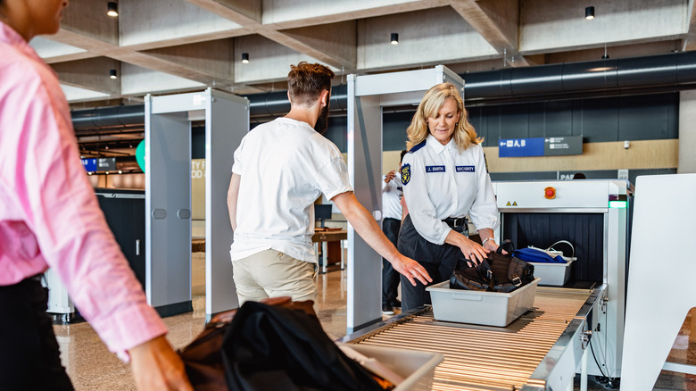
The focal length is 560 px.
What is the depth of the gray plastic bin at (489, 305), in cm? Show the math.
Edges: (431, 305), (534, 302)
Real size ~ 31.7 cm
Size in pixels = sqrt((534 - 431)**2 + (305 - 302)**2) = 103 px
Distance = focal length * real size / size in pixels = 560 * 31.7 / 103 = 172.3 cm
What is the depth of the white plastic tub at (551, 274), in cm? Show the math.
Edges: (531, 264), (572, 259)
Real size ~ 21.2 cm
Size in pixels = sqrt((572 - 531)**2 + (264 - 259)**2) = 41 px
Distance = focal length * real size / size in pixels = 560 * 21.2 / 41 = 289.6 cm
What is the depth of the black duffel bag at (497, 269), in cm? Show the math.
Edges: (450, 288), (522, 259)
Real size ~ 25.4 cm
Size in pixels = sqrt((522 - 450)**2 + (288 - 259)**2) = 78 px
Distance = focal length * real size / size in pixels = 560 * 25.4 / 78 = 182.4 cm
